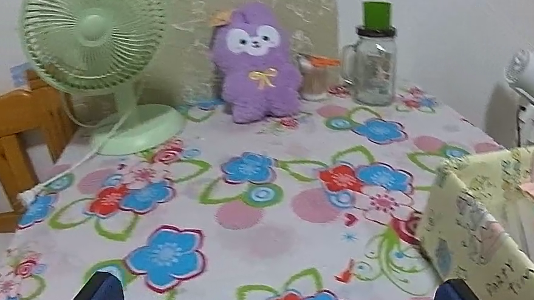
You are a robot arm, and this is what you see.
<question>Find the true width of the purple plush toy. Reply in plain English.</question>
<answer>In reality, the purple plush toy is 12.2 cm wide.</answer>
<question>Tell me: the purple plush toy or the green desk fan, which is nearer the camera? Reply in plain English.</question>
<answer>The purple plush toy and the green desk fan differ in depth, and the closer of them is the green desk fan.</answer>
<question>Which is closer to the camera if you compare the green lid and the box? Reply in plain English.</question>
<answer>Depth-wise, of the green lid and the box, the nearer is the box.</answer>
